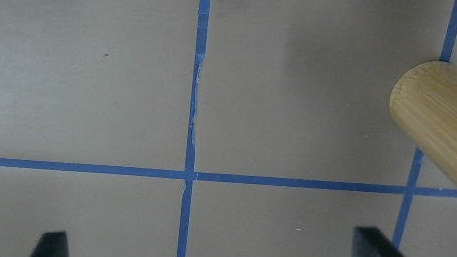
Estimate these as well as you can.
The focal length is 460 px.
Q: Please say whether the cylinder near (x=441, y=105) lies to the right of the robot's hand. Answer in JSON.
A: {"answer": true}
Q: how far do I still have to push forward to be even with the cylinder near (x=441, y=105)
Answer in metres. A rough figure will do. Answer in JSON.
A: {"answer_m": 0.23}
